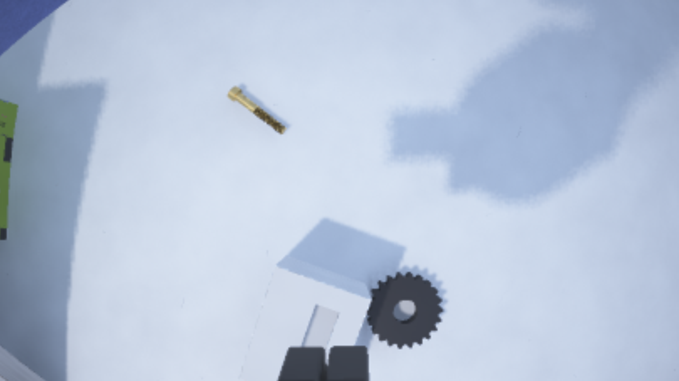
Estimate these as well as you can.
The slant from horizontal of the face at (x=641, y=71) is 0 deg.
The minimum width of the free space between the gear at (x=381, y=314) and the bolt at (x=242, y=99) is 10.9 cm.
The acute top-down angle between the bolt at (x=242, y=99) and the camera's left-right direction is 38 deg.
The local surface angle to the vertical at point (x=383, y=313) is 90 deg.
